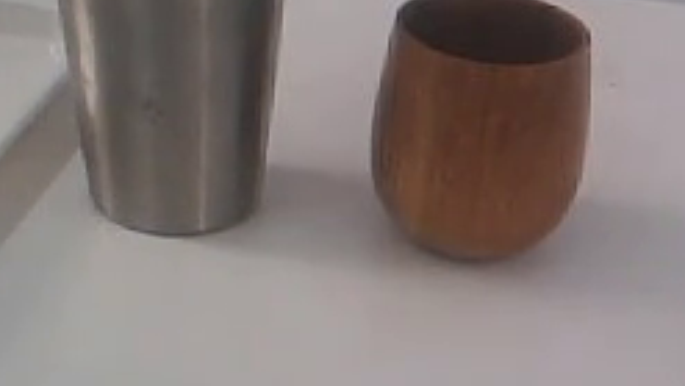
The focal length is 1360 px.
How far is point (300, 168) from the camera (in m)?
0.545
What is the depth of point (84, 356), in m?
0.427
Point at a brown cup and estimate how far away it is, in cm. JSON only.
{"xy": [483, 109], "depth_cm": 44.7}
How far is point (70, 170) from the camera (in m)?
0.523
